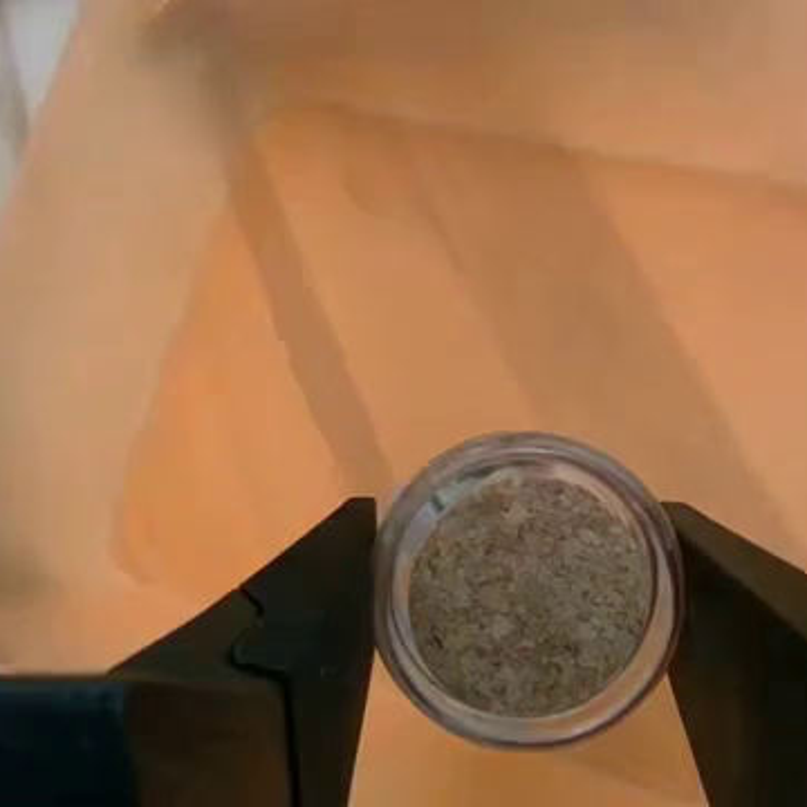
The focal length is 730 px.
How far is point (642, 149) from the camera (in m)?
0.212
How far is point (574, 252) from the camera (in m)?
0.211
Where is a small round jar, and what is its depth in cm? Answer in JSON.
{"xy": [523, 456], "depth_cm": 9.2}
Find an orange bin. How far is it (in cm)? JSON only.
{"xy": [743, 238], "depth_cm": 20.1}
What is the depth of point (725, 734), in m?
0.080
